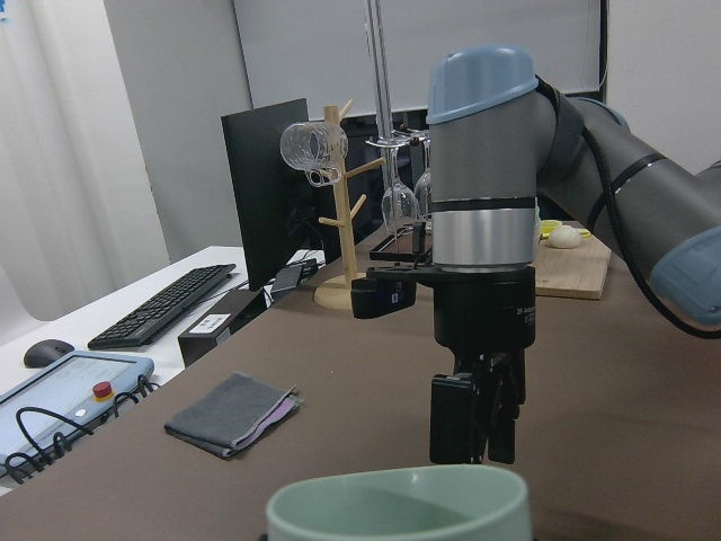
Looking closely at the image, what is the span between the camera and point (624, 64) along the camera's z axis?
1.288 metres

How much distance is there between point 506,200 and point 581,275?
2.049 feet

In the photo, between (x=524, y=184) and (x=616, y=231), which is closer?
(x=524, y=184)

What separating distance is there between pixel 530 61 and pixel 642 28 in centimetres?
116.7

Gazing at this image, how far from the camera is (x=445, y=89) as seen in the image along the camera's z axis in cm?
34.4

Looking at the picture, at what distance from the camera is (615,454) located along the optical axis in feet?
1.707

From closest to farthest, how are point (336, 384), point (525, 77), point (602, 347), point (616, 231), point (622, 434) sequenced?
point (525, 77) < point (616, 231) < point (622, 434) < point (336, 384) < point (602, 347)

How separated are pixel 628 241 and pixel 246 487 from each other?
0.389 meters

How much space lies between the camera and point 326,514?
19.0 cm

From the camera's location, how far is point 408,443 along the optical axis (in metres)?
0.541

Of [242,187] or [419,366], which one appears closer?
[419,366]

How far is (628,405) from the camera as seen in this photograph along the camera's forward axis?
59.9 centimetres

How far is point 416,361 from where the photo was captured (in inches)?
27.64

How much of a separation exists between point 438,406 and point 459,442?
0.027m

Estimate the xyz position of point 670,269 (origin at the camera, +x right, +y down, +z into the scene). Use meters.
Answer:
(0.205, -0.002, 0.346)

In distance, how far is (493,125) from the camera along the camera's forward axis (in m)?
0.333

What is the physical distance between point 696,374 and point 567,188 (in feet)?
1.476

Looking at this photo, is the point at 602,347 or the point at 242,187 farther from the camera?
the point at 242,187

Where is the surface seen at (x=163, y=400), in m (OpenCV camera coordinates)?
(-0.245, 0.158, 0.651)

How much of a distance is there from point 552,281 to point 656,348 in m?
0.180

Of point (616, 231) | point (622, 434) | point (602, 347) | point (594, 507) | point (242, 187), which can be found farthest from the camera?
point (242, 187)

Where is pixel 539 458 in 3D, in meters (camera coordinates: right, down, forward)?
(0.178, 0.184, 0.523)

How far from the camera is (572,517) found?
0.450 m
